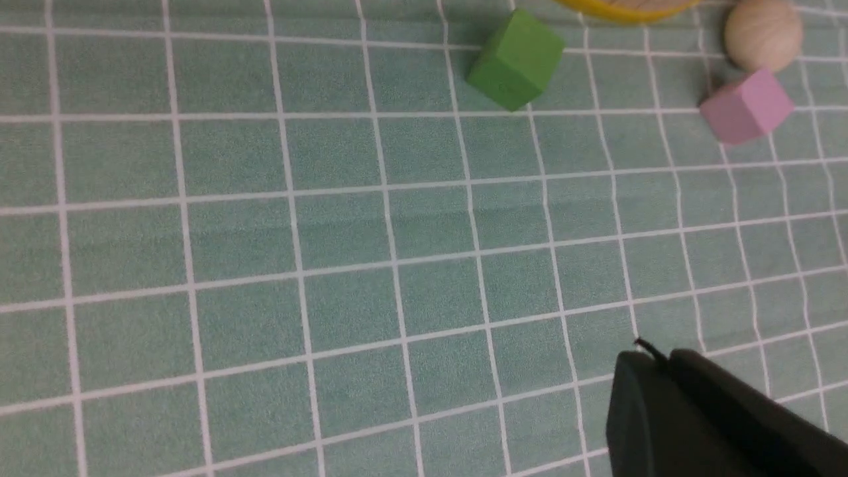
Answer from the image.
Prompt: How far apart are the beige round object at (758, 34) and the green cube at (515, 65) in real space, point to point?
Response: 7.6 inches.

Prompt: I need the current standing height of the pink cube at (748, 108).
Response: 1.4 inches.

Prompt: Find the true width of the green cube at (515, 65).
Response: 1.5 inches.

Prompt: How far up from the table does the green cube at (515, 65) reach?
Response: 1.3 inches.

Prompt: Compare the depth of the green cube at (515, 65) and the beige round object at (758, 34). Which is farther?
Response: The beige round object.

